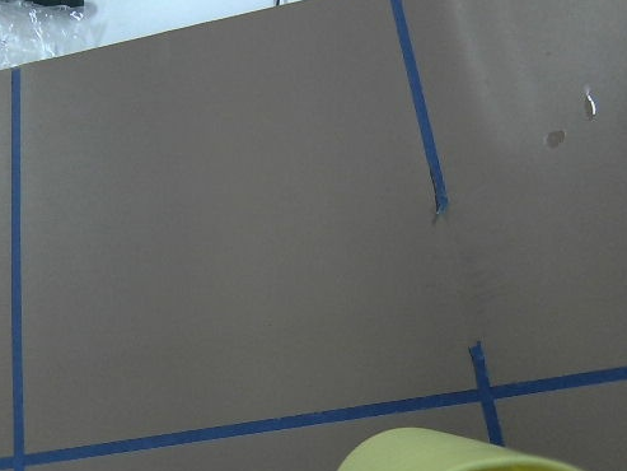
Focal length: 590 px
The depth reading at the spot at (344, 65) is 567 millimetres.
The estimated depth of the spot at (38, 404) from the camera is 514 millimetres.
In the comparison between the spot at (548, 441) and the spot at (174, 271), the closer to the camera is the spot at (548, 441).
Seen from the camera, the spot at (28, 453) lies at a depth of 503 millimetres.
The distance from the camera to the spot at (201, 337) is 511 millimetres.
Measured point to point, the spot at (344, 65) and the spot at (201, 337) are 286 millimetres apart.
